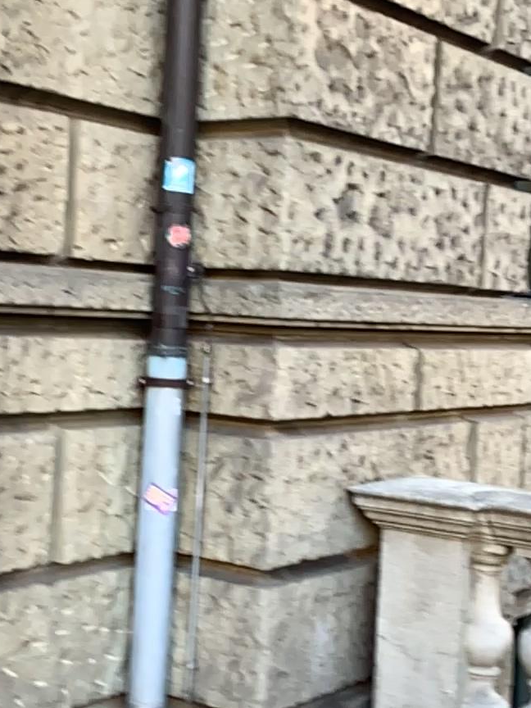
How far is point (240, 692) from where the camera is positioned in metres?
4.44

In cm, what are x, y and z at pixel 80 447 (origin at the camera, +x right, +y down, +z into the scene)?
(-62, 31, 437)

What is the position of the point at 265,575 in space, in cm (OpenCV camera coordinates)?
(0, 76, 443)

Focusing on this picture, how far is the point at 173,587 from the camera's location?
4.57 metres

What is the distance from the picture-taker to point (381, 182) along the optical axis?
15.9ft

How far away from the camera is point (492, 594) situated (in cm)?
458

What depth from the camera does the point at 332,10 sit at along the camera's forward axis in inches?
181

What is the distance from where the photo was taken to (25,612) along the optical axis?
420 cm

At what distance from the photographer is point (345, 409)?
4.78m

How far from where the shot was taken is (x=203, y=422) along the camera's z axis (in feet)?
14.6

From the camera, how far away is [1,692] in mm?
4134

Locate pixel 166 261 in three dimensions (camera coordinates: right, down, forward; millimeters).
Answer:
(-342, -318, 4505)
